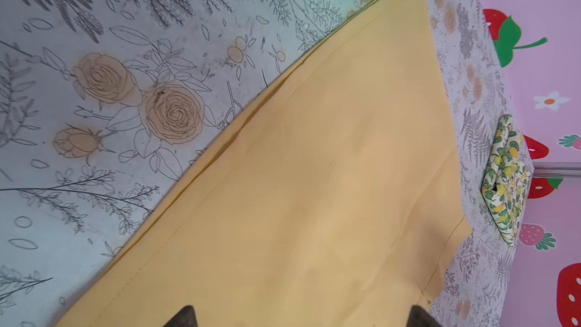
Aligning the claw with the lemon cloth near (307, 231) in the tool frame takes 0.3 cm to the right and 6.2 cm down.
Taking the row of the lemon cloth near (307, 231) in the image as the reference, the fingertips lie below it.
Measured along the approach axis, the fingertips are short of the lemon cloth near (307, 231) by 12.5 cm.
